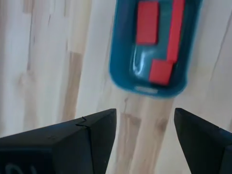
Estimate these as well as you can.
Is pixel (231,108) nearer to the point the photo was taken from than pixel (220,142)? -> No
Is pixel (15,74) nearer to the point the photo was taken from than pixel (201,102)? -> No
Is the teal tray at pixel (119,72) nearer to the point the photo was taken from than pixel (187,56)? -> No
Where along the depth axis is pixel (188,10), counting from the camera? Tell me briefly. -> Looking through the camera, pixel (188,10) is about 20.2 centimetres away.
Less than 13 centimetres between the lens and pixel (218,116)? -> No
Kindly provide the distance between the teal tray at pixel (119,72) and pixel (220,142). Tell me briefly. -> A string stretched from the teal tray at pixel (119,72) to pixel (220,142) would measure 18.5 centimetres.
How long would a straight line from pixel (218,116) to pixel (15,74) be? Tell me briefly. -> The direct distance between pixel (218,116) and pixel (15,74) works out to 41.0 centimetres.
